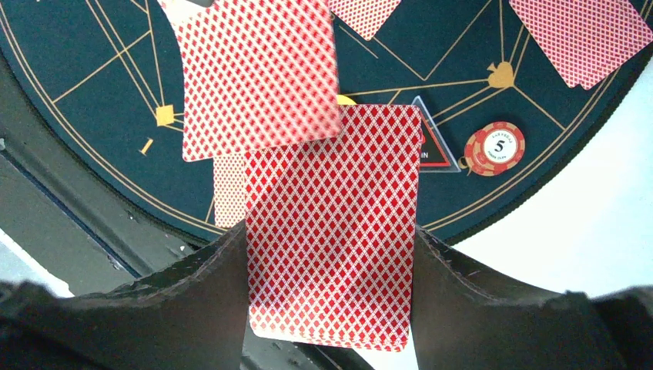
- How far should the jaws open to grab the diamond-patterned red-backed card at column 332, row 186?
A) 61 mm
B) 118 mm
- A)
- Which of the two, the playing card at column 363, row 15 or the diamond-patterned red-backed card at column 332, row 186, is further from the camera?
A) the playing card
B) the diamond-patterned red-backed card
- A)
